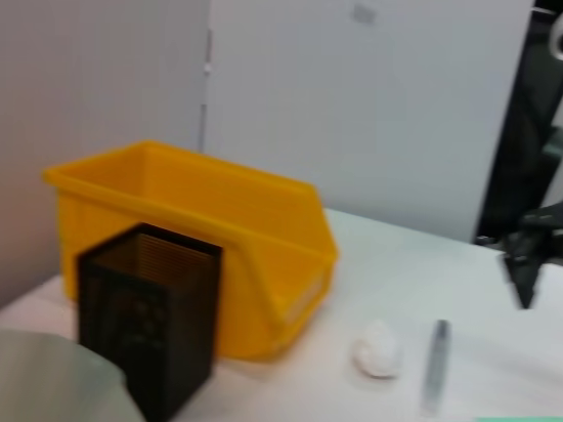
> Width of the paper ball please. (in millimeters) A rough figure will do.
40
> the depth at the paper ball? (in millimeters) A rough figure will do.
510
